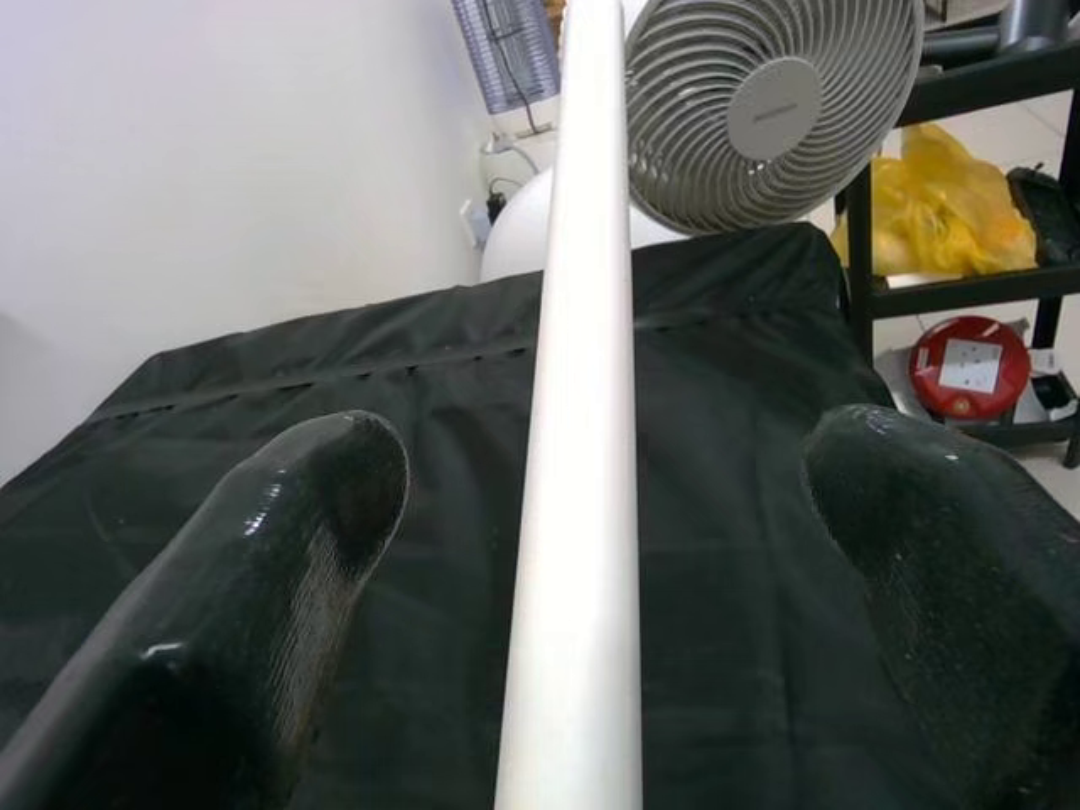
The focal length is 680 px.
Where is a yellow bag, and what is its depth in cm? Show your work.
Location: (945, 203)
Endpoints: (954, 139), (954, 274)
Span in pixels = 274 - 139 = 135 px
True span ≈ 19.2 cm
Depth = focal length · true span / span in pixels = 680 · 19.2 / 135 = 96.7 cm
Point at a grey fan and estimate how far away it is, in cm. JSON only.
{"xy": [778, 100], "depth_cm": 48.9}
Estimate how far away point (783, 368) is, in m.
0.384
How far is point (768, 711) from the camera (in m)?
0.219
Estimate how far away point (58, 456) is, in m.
0.511
